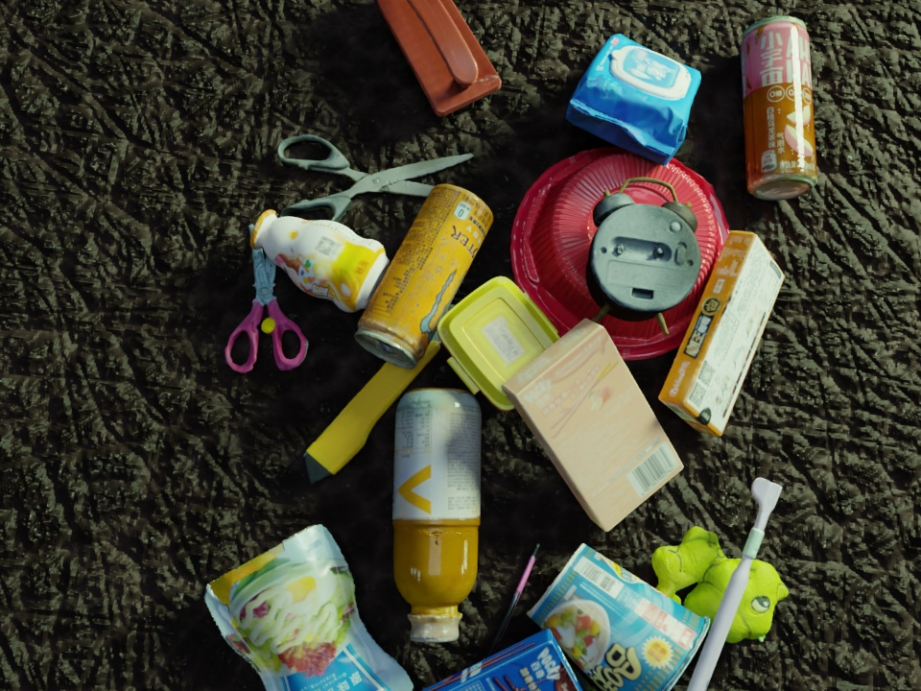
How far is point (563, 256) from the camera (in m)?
0.697
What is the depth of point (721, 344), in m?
0.701
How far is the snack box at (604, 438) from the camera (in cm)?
67.6
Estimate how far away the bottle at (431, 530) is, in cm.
68.0
